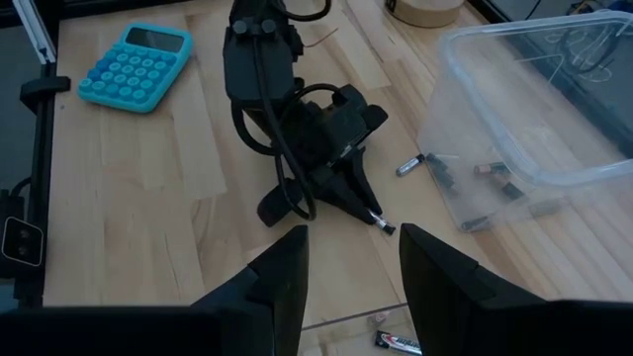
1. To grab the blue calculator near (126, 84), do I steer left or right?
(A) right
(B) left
B
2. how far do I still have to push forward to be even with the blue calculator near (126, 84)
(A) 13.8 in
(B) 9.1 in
A
